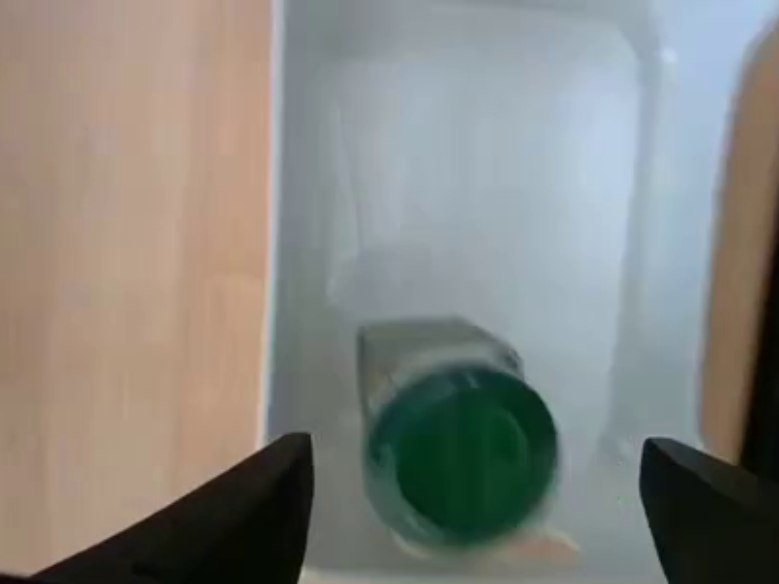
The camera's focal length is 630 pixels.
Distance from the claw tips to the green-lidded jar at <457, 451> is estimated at 2.8 centimeters.
